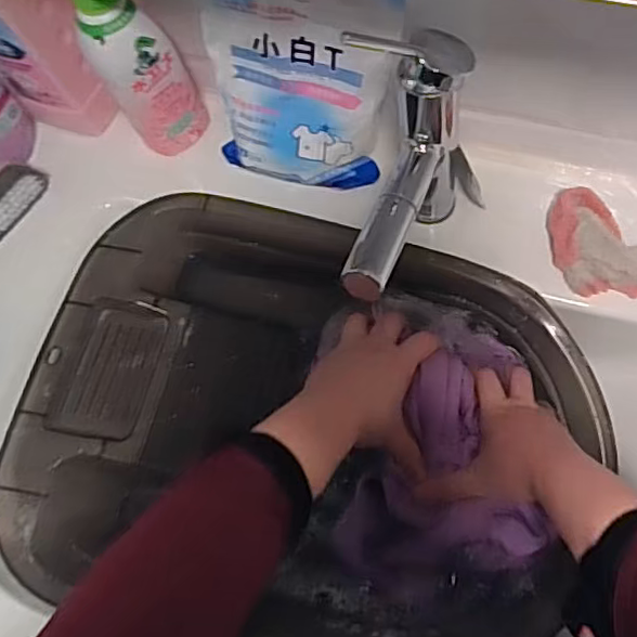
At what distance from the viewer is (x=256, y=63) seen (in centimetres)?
52.5

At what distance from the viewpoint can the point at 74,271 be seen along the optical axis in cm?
60.9

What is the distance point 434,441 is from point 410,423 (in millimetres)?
25

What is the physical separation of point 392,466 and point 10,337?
1.155ft

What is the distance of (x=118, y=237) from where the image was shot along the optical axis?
1.980 ft

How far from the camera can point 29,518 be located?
540mm

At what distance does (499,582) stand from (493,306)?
0.221m

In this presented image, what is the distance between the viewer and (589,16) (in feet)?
1.819

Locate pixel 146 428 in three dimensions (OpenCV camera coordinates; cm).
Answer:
(-13.5, 8.2, 57.0)

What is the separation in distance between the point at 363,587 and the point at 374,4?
1.504ft

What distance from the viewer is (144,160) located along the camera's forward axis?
649 mm

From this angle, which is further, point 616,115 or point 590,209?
point 616,115

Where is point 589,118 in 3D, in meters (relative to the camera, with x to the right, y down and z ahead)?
(0.273, -0.200, 0.593)

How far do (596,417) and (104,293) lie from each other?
17.02 inches

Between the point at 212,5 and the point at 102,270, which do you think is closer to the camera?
the point at 212,5

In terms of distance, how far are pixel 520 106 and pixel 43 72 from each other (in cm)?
45.2

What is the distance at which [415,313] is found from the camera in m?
0.589

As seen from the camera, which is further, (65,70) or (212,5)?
(65,70)

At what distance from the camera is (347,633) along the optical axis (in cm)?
54.3

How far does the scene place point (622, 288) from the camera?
1.732 feet

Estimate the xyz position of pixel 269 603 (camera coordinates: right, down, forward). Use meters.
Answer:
(-0.032, 0.212, 0.550)
